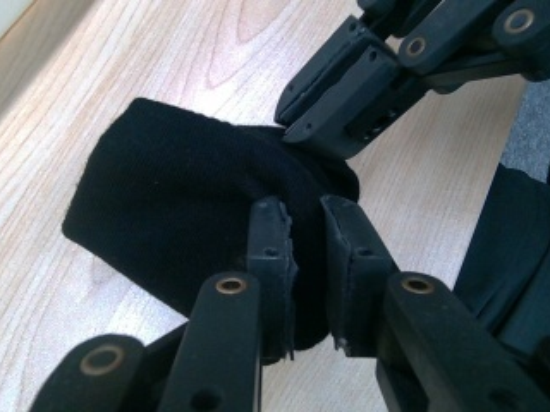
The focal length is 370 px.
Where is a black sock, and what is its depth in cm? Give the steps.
Position in the image: (184, 206)
Opposite edges: (184, 314), (241, 127)
Apparent span = √((241 - 184)² + (314 - 127)²) = 195 px
Actual span ≈ 5.3 cm
Depth = focal length · actual span / apparent span = 370 · 5.3 / 195 = 10.1 cm
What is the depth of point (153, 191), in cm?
9.3
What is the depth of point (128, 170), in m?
0.091
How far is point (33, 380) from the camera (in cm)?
13.8
